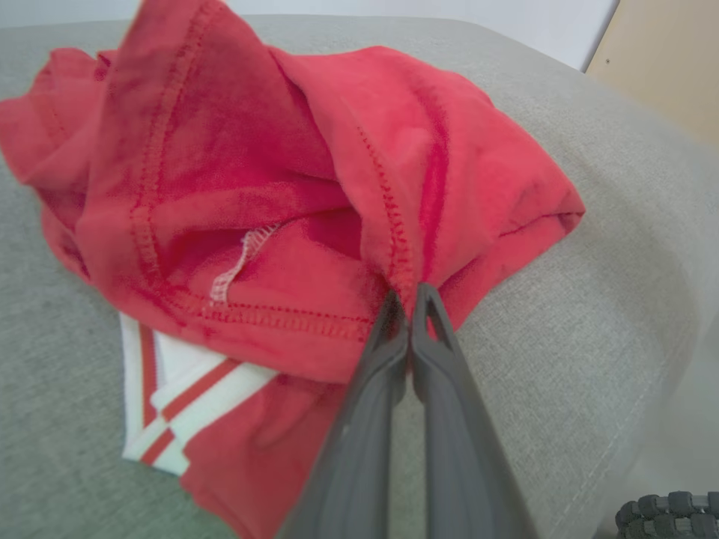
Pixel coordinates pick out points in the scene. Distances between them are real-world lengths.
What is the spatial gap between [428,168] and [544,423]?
11.1 centimetres

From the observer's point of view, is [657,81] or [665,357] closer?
[665,357]

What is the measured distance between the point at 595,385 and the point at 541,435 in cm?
4.1

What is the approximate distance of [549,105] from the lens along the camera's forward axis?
1.095 feet

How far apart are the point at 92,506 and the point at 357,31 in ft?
1.357

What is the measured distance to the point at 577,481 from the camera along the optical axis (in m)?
0.114

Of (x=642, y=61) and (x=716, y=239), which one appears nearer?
(x=716, y=239)

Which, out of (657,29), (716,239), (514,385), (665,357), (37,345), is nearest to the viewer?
(37,345)

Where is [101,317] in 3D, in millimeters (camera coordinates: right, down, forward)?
(-82, 15, 123)

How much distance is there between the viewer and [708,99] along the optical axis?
0.831 meters

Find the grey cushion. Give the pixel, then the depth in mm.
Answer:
[644, 225], 230 mm

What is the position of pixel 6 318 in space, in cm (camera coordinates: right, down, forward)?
(-10.6, 1.5, 11.6)

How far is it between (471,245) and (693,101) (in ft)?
3.934

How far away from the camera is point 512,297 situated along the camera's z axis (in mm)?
164

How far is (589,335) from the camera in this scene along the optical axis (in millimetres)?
161

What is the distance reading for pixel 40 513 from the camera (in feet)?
0.292

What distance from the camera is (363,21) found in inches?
16.21

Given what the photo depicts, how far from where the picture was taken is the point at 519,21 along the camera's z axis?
0.798 metres
